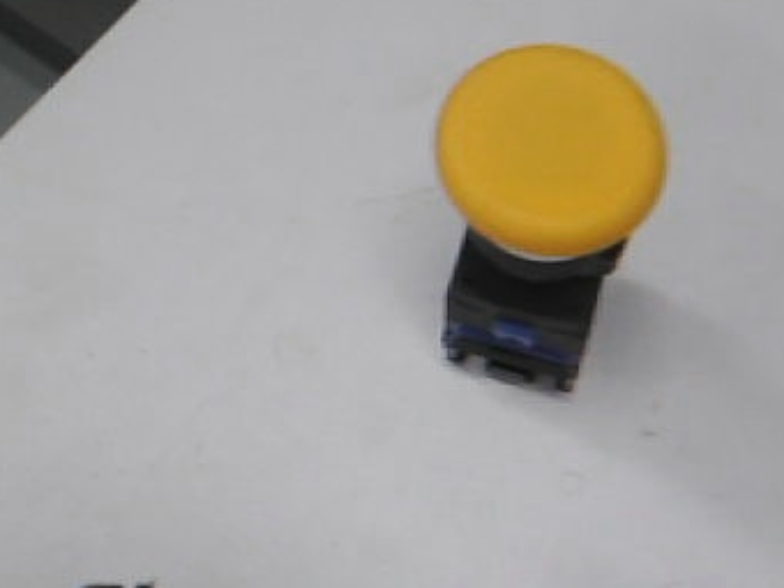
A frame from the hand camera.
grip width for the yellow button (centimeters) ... 3.7
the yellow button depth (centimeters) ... 18.5
